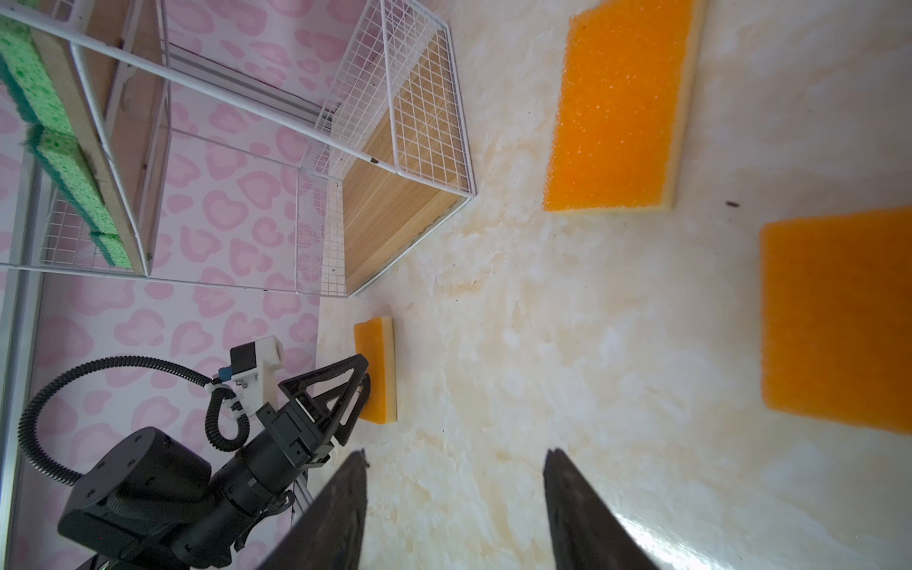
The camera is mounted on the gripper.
tool tip to the orange sponge at (812, 365): 13.3 centimeters
fingertip-to-green sponge at (109, 244) distance: 38.9 centimeters
